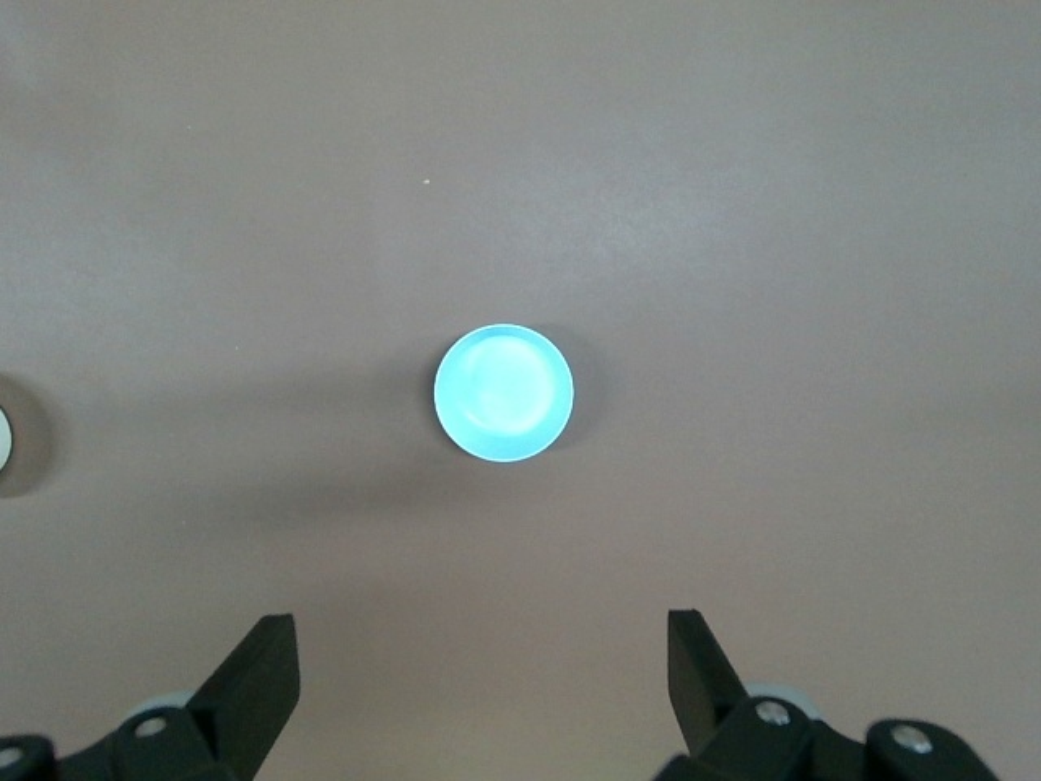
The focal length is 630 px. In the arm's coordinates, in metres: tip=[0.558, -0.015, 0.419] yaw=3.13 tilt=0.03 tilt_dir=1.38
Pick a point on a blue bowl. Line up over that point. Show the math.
Blue bowl: pixel (505, 386)
Going straight down, the gripper lands at: (511, 388)
Error right in the picture ≈ -0.006 m
Error up in the picture ≈ 0.002 m
Picture right, in the arm's axes = (cos(yaw), sin(yaw)) = (cos(3.13), sin(3.13)) = (-1.000, 0.012)
Picture up, in the arm's axes = (-sin(yaw), cos(yaw)) = (-0.012, -1.000)
Move = error right * picture right + error up * picture up = -0.006 * (-1.000, 0.012) + 0.002 * (-0.012, -1.000) = (0.006, -0.002) m
New position = tip + move = (0.558, -0.015) + (0.006, -0.002) = (0.564, -0.017) m
Distance to move = sqrt(0.006^2 + (-0.002)^2) = 0.006 m
Lined up to begin with (within 0.02 m)? 0.006 < 0.02, so yes
